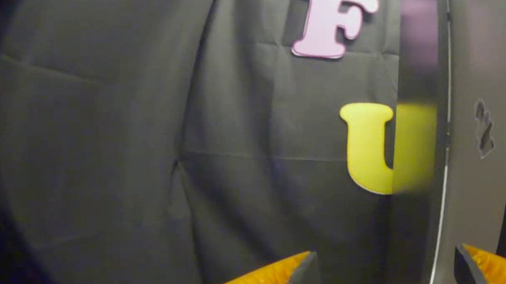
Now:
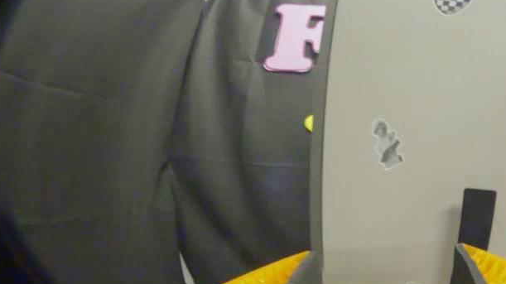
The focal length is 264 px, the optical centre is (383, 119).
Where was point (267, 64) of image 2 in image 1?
[296, 48]
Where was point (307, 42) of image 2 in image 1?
[339, 27]
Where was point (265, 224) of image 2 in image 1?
[296, 225]
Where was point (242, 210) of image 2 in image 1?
[269, 210]
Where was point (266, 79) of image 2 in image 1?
[294, 65]
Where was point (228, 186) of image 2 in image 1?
[253, 184]
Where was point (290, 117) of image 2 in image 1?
[323, 106]
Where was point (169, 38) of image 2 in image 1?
[184, 14]
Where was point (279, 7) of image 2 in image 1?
out of view
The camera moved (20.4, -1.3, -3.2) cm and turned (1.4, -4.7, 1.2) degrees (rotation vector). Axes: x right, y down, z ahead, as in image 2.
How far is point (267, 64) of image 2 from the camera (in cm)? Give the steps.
Same point in image 1: (296, 48)
Lens distortion: too large to triangulate
Depth by eye ≈ 92.9 cm
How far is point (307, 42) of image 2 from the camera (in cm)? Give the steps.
Same point in image 1: (339, 27)
Lens distortion: too large to triangulate
Depth by eye ≈ 98.2 cm
